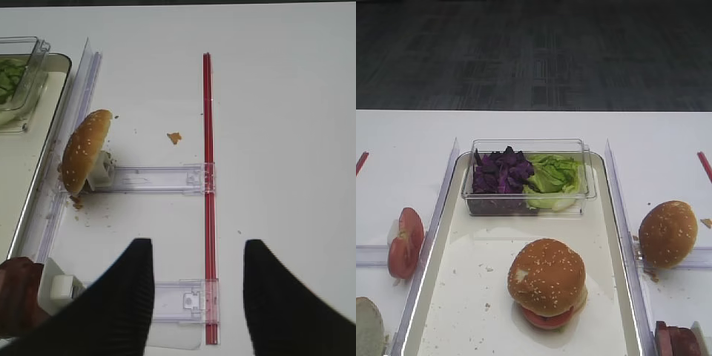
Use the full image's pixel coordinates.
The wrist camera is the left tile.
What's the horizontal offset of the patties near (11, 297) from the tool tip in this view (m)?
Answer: 0.141 m left, more or less.
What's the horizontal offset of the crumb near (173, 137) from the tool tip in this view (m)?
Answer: 0.029 m left, more or less.
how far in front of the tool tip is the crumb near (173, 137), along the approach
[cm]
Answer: About 33.1 cm, forward only.
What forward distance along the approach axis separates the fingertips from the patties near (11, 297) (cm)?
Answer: Something like 12.3 cm.
